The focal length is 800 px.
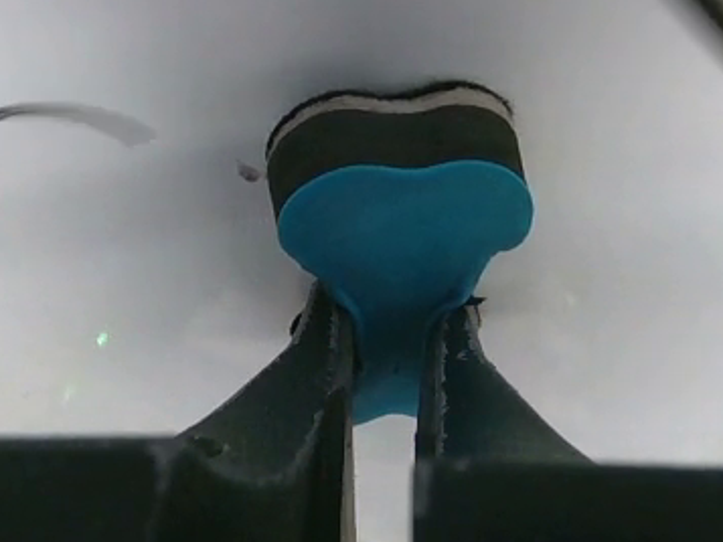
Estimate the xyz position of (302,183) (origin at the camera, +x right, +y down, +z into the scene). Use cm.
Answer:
(-0.8, -1.3, 11.4)

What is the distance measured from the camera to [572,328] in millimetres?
172

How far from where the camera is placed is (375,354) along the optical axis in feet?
0.438

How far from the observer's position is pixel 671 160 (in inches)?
5.36

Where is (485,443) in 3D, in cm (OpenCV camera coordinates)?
(1.3, 1.8, 8.3)

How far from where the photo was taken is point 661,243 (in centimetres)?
15.0

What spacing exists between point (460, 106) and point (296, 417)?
5.6cm

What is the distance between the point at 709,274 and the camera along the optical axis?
15.2 cm

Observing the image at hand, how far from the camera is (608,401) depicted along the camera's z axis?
190mm

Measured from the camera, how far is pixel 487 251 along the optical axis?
121 mm

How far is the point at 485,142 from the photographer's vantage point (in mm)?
115

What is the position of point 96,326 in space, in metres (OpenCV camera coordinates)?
(-0.056, 0.011, 0.176)

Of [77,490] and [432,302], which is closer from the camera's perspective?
[77,490]

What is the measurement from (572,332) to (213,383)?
0.083 m

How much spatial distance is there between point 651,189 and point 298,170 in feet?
0.220

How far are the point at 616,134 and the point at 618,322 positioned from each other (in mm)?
52

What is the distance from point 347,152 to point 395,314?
0.029 metres

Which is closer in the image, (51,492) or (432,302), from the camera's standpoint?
(51,492)

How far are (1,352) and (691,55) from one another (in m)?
0.155

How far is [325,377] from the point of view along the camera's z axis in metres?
0.103
